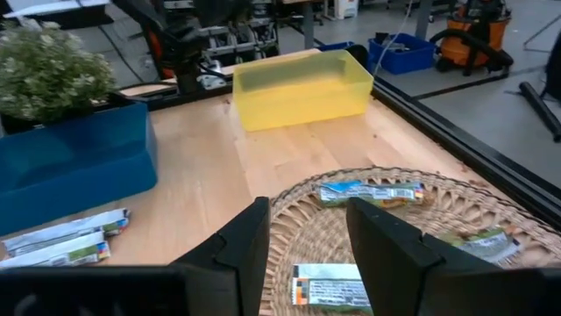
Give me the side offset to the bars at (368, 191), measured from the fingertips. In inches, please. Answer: 3.6 inches right, roughly.
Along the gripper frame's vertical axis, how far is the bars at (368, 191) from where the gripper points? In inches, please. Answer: Shift 3.8 inches down.
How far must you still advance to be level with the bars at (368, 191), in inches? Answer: The bars at (368, 191) are 8.0 inches ahead.
